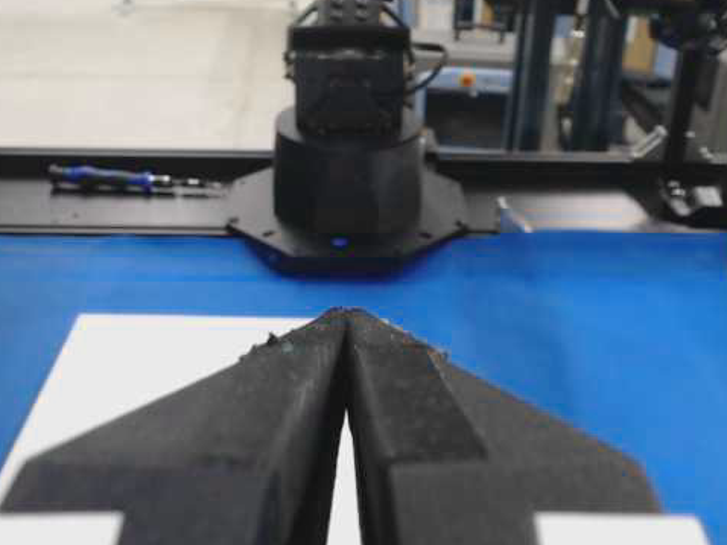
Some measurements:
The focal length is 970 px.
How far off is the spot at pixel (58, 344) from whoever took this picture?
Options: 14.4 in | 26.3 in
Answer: 26.3 in
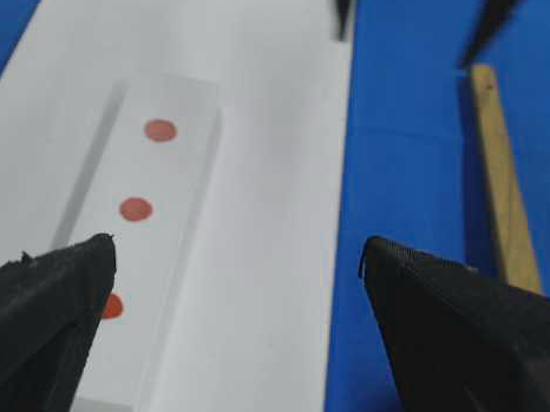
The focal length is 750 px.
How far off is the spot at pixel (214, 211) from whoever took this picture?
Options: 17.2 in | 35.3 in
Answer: 17.2 in
